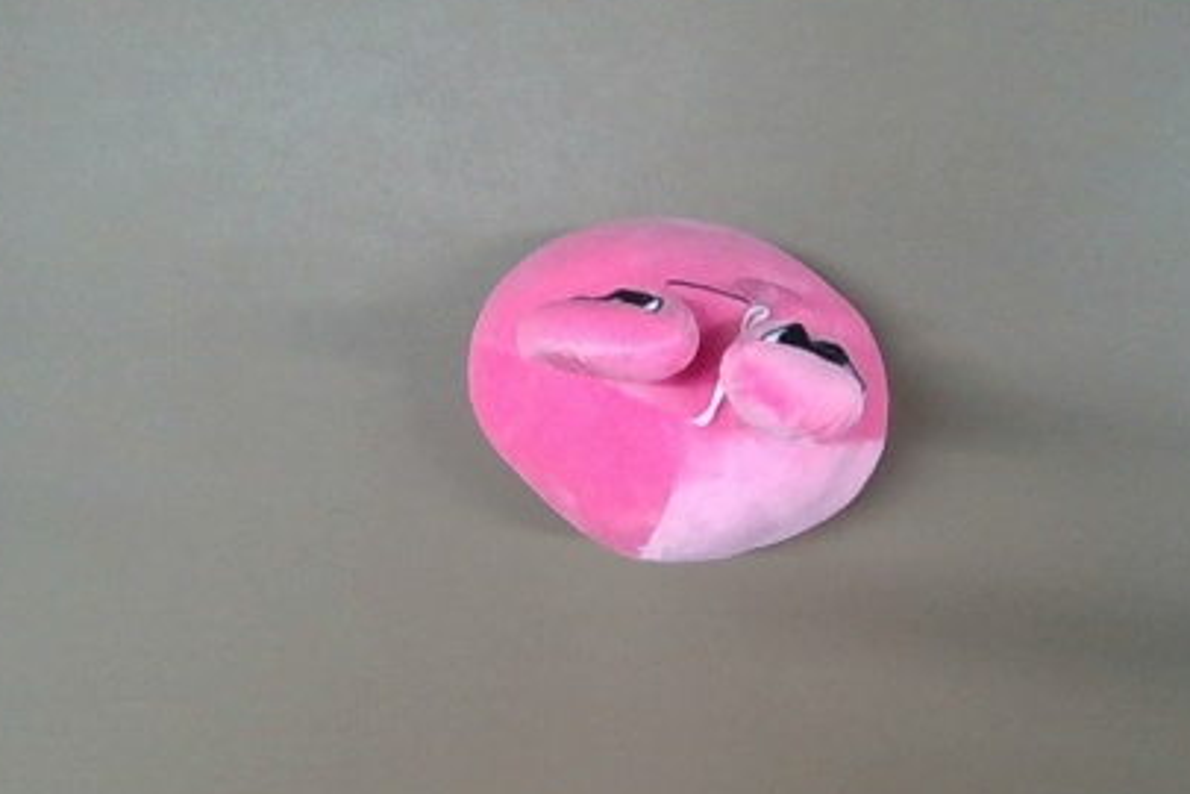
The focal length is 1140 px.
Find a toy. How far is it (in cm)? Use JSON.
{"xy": [677, 380], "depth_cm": 42.2}
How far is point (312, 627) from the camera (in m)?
0.63
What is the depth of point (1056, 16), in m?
0.51
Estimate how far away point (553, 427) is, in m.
0.46
